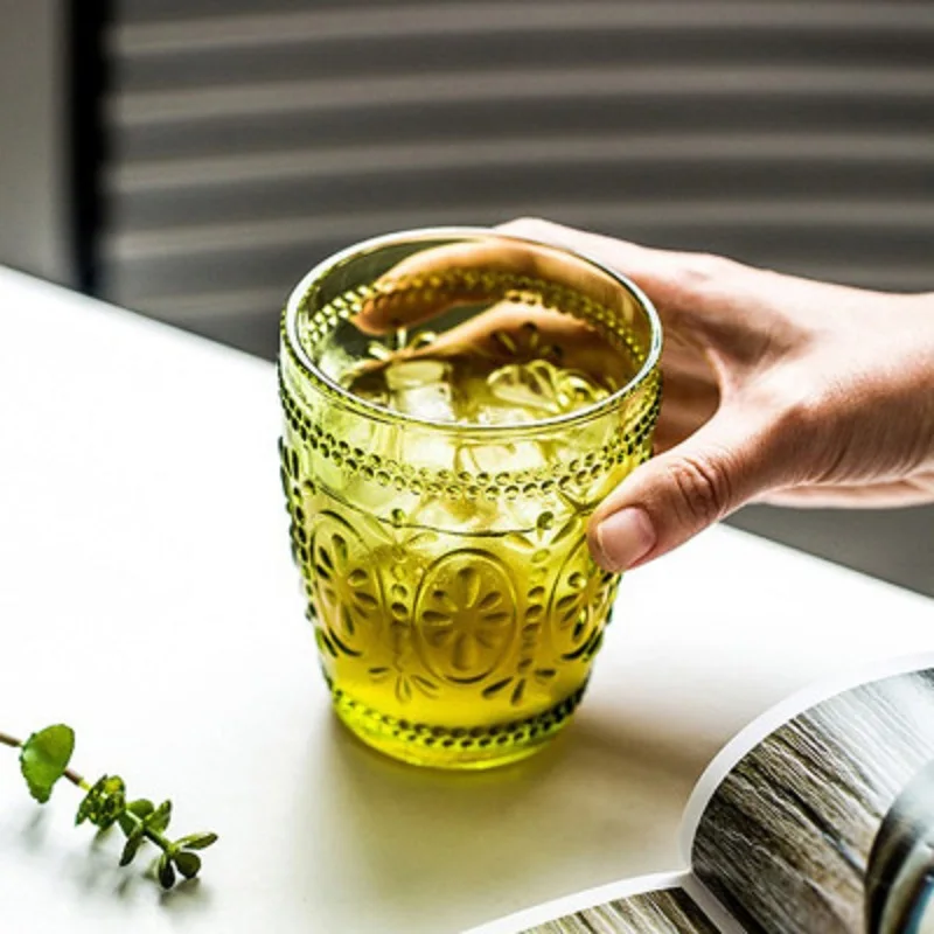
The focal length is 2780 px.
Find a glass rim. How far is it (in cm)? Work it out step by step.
Pixel: (466, 426)
Edge pixels: (287, 311), (659, 360)
Span in pixels = sqrt((659 - 287)^2 + (360 - 311)^2) = 375 px
True span: about 8.3 cm
Depth = focal length * true span / span in pixels = 2780 * 8.3 / 375 = 61.5 cm
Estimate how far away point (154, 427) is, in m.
0.759
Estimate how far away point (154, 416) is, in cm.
76.4
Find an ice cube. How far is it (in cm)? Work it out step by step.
Pixel: (422, 389)
Edge pixels: (388, 367), (455, 415)
Span in pixels = sqrt((455 - 388)^2 + (415 - 367)^2) = 82 px
True span: about 2.0 cm
Depth = focal length * true span / span in pixels = 2780 * 2.0 / 82 = 67.8 cm
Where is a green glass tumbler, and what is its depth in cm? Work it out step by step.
Pixel: (461, 494)
Edge pixels: (443, 765), (475, 232)
Span in pixels = sqrt((475 - 443)^2 + (765 - 232)^2) = 534 px
True span: about 12.0 cm
Depth = focal length * true span / span in pixels = 2780 * 12.0 / 534 = 62.5 cm
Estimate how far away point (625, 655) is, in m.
0.689
